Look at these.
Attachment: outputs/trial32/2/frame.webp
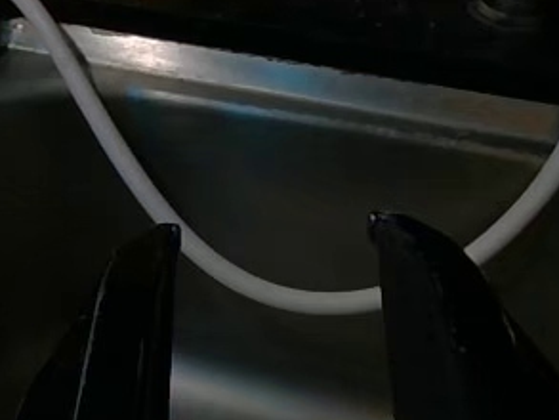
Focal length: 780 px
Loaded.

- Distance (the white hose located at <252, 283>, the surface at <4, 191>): 13 cm
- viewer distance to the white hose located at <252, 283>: 37 cm
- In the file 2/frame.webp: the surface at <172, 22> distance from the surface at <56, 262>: 14 cm
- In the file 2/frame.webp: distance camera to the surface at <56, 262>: 40 cm
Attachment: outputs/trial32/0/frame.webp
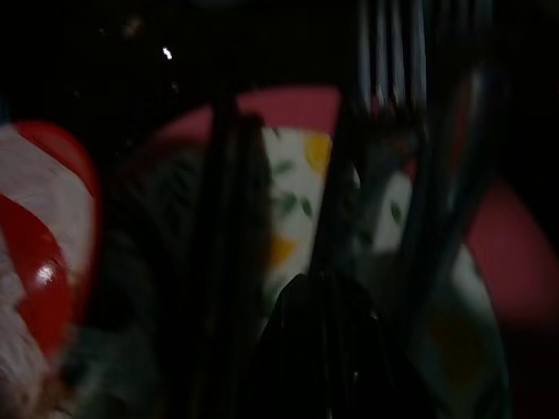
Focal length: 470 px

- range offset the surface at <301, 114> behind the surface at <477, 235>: 5 cm
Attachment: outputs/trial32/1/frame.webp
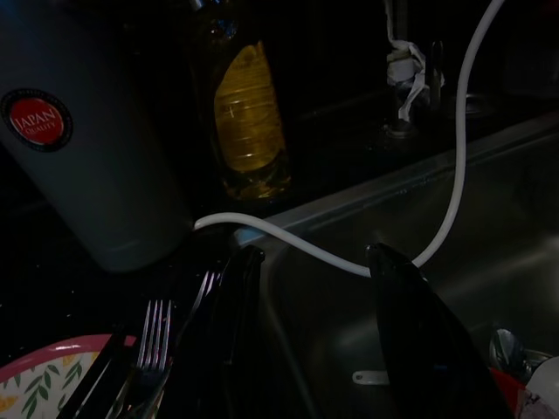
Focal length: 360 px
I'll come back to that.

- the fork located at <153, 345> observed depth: 24 cm
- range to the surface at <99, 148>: 28 cm
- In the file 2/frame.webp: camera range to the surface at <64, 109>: 37 cm
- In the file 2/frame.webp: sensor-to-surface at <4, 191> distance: 37 cm
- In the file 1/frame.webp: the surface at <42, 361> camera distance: 26 cm
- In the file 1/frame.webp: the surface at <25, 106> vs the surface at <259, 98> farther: the surface at <259, 98>
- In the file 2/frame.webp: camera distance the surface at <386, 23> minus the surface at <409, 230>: 28 cm
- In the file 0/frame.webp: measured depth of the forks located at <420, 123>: 13 cm
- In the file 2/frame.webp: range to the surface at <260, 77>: 37 cm
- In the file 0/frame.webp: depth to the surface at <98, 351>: 11 cm
